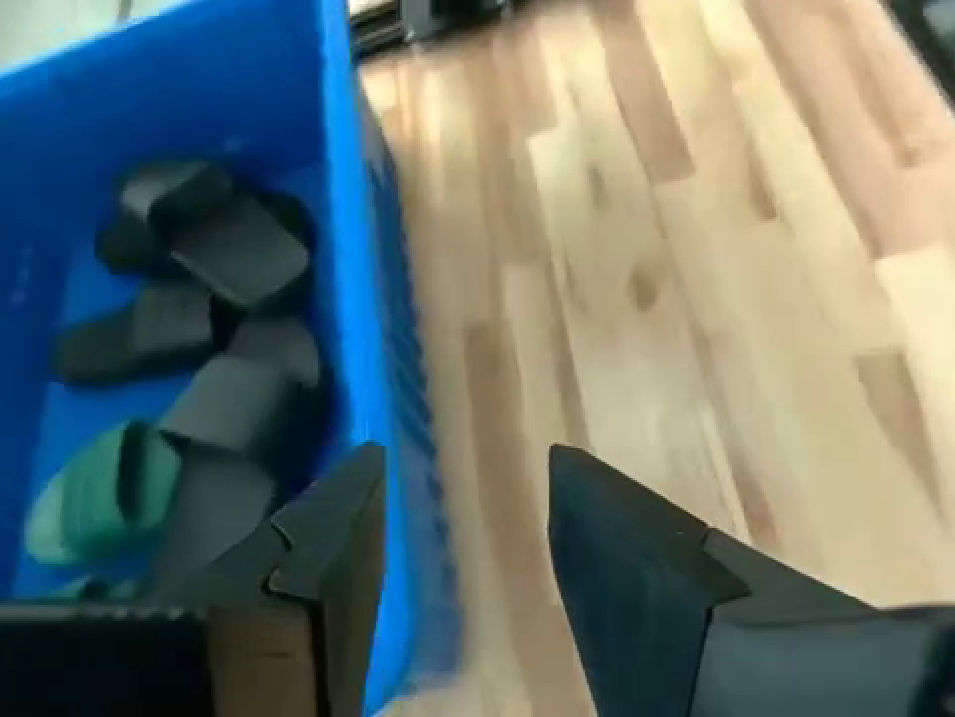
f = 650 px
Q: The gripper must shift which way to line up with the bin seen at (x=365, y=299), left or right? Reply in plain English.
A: Going by the photo, left.
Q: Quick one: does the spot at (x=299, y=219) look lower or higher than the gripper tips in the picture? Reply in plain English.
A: The spot at (x=299, y=219) is higher in the picture.
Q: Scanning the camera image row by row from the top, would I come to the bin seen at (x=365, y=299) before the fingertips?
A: Yes.
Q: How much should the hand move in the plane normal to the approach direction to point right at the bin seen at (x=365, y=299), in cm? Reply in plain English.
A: You'd move 4cm left and 3cm down.
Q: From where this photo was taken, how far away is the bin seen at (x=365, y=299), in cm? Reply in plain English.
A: The depth is 36cm.
